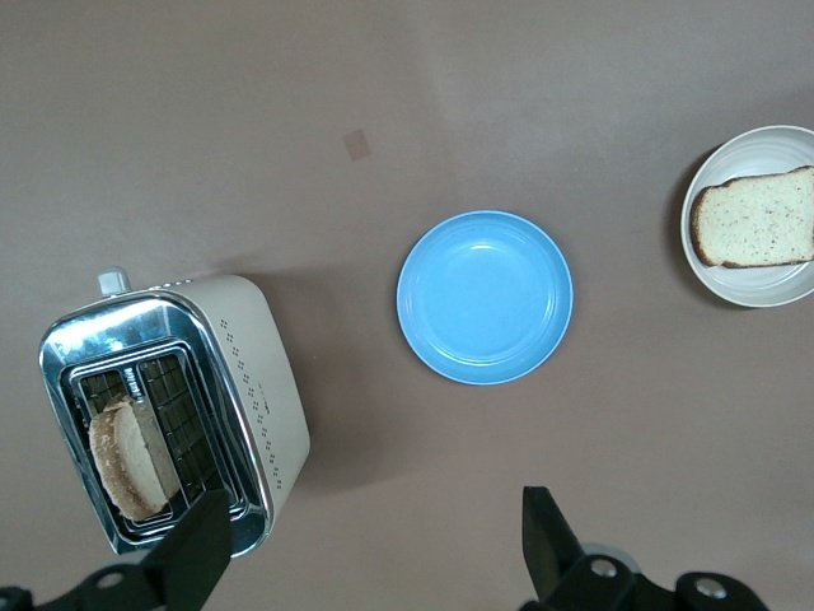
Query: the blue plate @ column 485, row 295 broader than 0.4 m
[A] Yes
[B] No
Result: [B] No
